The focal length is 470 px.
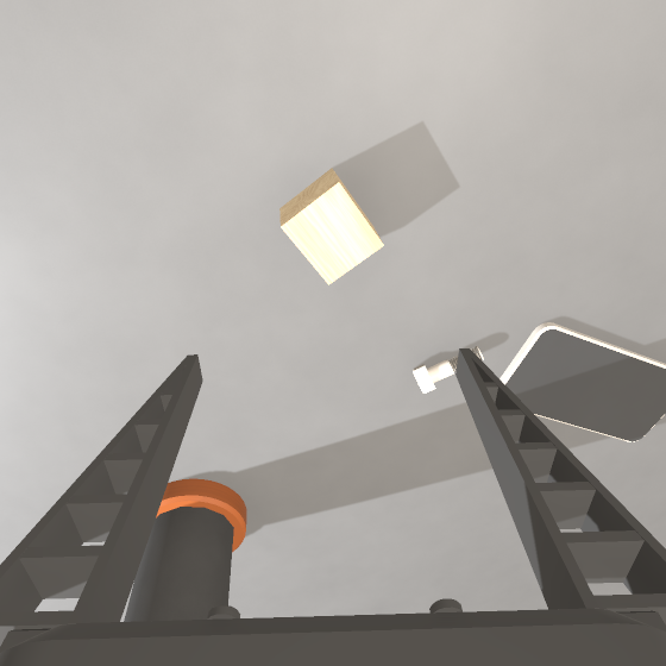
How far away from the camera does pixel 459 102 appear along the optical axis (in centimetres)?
26.6

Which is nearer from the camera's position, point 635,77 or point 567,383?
point 635,77

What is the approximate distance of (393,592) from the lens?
0.51m

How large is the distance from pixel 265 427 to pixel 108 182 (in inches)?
8.05

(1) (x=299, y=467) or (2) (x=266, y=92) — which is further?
(1) (x=299, y=467)

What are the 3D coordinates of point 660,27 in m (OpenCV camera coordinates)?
(0.178, -0.165, 0.257)

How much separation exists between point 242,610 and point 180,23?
0.52 meters

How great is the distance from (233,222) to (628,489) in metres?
0.45

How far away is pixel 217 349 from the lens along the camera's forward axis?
33.1cm

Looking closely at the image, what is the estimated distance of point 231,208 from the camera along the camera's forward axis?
0.28 m

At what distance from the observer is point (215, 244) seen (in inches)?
11.50

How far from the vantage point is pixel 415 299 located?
0.33 meters

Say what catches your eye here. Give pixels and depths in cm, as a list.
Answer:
- phone (588, 383): 37.5 cm
- bolt (438, 371): 34.6 cm
- block (330, 227): 25.9 cm

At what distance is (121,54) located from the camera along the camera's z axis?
0.24 metres

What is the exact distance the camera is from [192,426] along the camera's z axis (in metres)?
0.36

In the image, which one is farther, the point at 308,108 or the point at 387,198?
the point at 387,198

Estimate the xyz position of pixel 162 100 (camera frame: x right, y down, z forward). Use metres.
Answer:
(-0.090, -0.122, 0.249)

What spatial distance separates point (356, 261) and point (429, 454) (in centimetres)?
21.3
